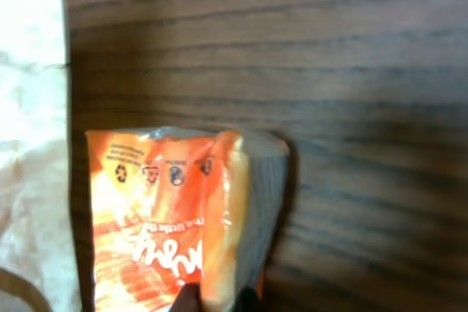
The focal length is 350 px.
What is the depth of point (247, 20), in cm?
9.8
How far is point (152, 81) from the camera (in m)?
0.112
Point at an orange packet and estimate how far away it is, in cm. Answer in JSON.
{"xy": [187, 184], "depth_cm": 8.8}
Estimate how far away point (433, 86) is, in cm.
8.1
